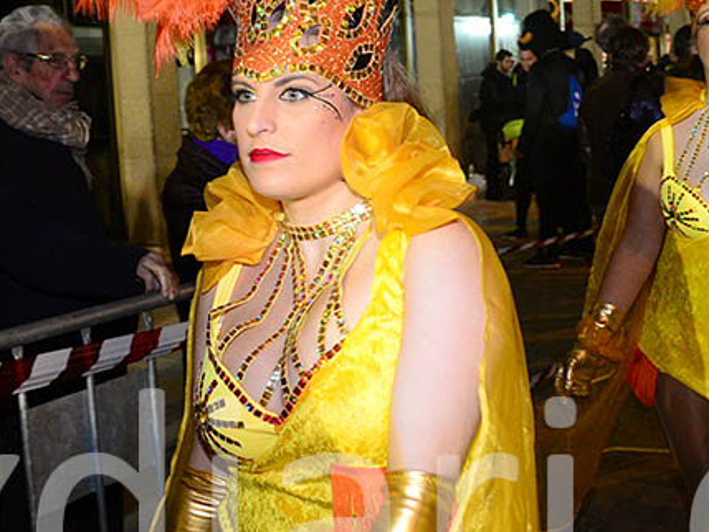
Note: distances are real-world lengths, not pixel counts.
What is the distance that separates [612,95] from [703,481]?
530cm

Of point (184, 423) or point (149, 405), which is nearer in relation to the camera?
point (184, 423)

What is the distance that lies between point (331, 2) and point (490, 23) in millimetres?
16434

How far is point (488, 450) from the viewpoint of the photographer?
5.20ft

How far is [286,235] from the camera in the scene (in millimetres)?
1874

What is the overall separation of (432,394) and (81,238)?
2.06 m

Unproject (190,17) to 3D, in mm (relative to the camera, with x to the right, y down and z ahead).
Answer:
(-326, -495, 1991)

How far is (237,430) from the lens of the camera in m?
1.76

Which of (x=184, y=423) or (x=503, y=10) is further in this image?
(x=503, y=10)

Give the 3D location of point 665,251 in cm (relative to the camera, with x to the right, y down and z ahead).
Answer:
(106, -5, 350)

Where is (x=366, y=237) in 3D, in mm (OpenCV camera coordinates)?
(19, -50, 1740)

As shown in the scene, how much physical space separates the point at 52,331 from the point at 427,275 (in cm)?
163

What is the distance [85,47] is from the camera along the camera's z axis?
476 inches

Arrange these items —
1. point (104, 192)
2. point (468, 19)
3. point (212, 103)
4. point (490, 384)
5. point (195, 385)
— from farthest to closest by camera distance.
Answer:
point (468, 19)
point (104, 192)
point (212, 103)
point (195, 385)
point (490, 384)

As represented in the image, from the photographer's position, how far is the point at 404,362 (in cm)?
158

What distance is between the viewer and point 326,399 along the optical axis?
163 centimetres

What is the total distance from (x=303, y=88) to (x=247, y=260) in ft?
1.33

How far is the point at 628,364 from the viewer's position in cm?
363

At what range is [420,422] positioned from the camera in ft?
5.06

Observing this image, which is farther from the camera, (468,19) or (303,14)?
(468,19)

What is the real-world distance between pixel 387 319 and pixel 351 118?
1.16 ft

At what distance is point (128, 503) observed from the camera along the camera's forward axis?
467 centimetres

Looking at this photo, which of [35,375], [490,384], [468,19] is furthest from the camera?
[468,19]
